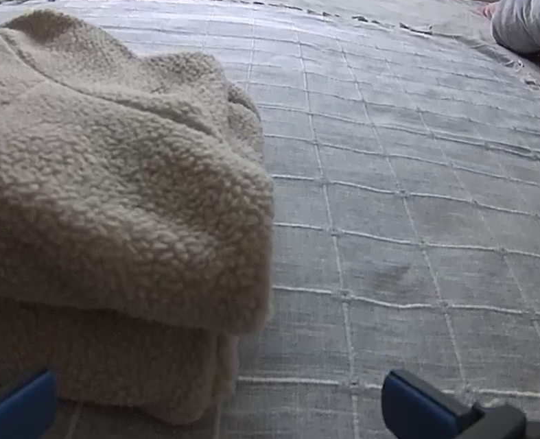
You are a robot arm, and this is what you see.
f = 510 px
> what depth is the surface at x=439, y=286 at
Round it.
33 centimetres
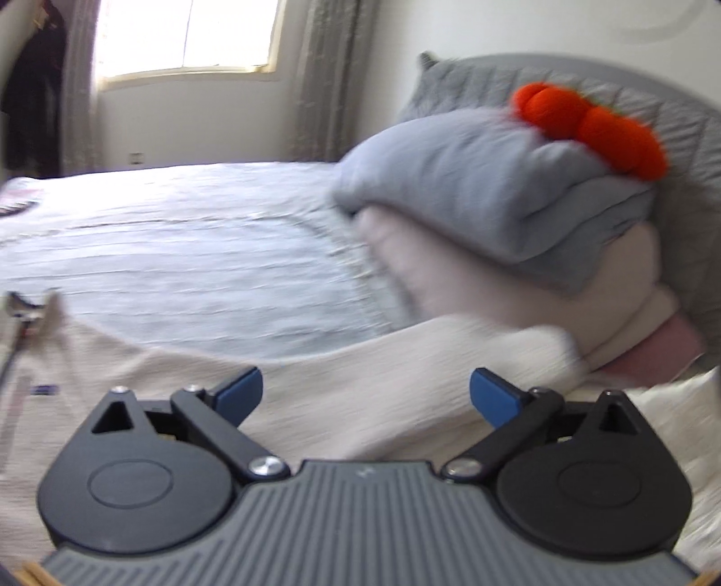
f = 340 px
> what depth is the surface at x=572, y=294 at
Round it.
38 centimetres
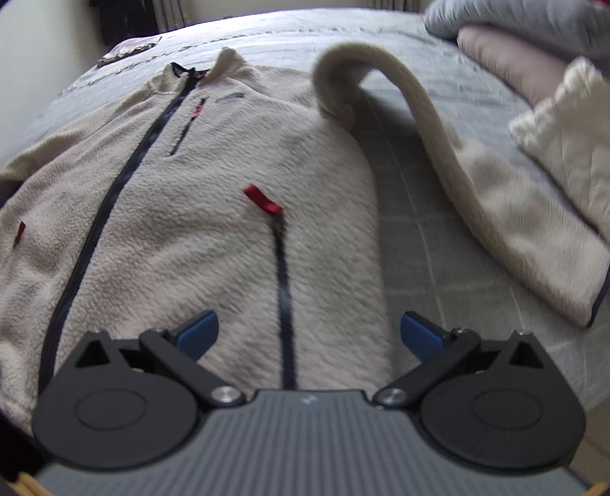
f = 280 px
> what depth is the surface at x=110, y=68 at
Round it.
75 centimetres
